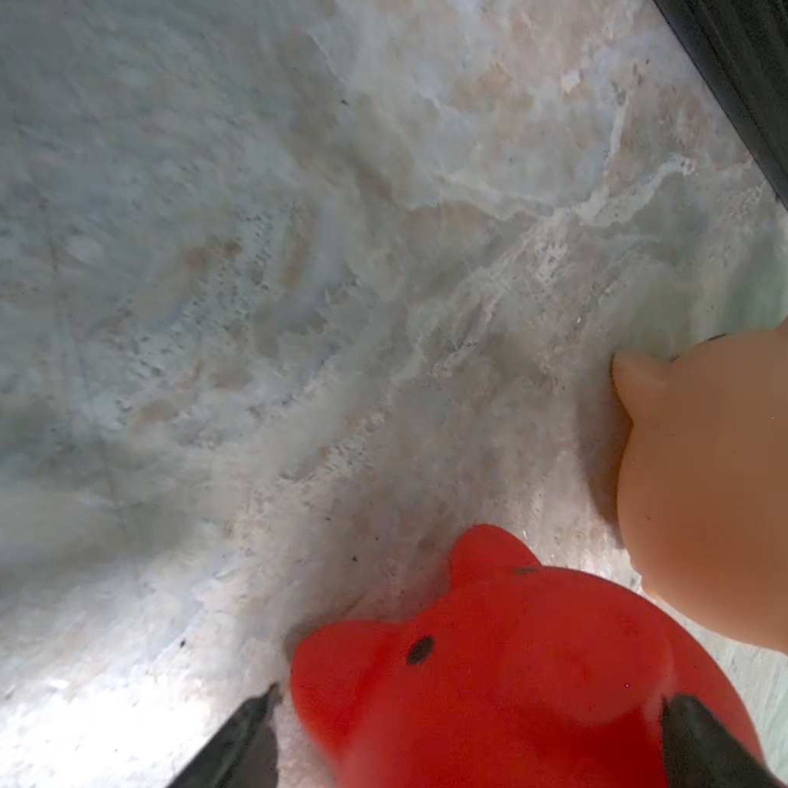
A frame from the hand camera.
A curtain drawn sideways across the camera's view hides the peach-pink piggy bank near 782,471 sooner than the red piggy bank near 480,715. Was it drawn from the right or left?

Right

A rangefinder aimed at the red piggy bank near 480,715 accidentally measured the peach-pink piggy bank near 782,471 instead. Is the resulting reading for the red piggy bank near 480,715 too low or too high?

Too high

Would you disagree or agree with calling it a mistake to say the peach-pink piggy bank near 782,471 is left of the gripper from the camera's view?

Agree

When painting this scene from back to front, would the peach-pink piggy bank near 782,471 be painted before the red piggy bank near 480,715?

Yes

